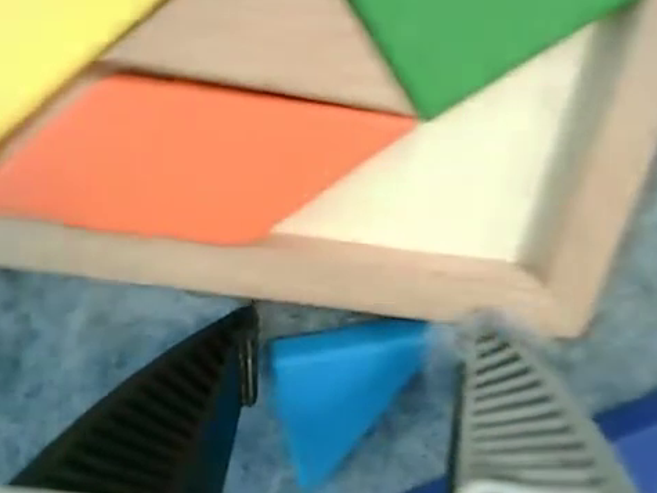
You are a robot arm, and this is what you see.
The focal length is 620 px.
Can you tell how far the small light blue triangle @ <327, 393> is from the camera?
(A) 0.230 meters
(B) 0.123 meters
B
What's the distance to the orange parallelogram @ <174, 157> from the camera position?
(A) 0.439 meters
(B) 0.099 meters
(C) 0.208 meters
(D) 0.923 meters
B
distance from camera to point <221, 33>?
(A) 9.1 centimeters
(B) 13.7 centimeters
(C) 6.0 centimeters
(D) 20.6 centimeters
A
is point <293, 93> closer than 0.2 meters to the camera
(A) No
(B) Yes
B
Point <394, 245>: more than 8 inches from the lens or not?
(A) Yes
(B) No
B
